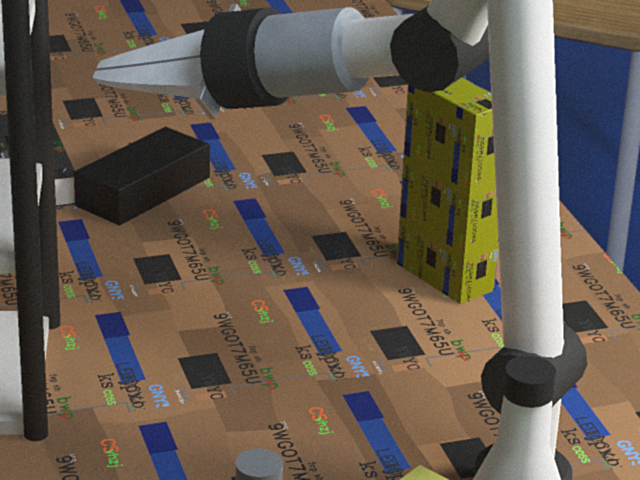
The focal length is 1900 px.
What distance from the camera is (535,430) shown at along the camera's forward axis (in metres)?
1.126

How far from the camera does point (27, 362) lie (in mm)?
1396

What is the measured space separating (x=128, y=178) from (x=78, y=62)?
1.120 feet

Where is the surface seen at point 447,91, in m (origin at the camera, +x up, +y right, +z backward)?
(0.123, 0.106, -1.570)

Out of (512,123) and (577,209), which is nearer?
(512,123)

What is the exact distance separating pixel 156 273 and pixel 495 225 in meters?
0.297

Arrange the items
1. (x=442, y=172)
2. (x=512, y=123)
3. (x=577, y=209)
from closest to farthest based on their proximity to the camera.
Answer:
(x=512, y=123) → (x=442, y=172) → (x=577, y=209)

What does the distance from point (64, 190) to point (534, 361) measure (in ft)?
2.374

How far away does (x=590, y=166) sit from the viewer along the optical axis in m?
3.347

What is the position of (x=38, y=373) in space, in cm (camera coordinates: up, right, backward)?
(-9.9, -20.8, -140.2)

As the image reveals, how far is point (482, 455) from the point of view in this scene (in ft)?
4.516

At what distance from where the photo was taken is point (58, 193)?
1.744 metres

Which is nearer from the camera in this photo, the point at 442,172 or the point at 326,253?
the point at 442,172

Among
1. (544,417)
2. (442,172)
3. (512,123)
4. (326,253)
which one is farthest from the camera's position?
(326,253)

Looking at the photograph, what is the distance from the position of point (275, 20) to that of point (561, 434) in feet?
1.291

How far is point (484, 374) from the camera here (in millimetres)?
1317

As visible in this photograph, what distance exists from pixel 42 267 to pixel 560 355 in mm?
456

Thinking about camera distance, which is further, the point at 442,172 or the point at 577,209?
the point at 577,209

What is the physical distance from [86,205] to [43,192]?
23.6 centimetres

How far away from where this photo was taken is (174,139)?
5.883 feet

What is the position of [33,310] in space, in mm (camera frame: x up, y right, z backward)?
(-51, -208, -1374)

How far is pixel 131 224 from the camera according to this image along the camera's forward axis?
5.658 ft

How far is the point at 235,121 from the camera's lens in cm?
191.5
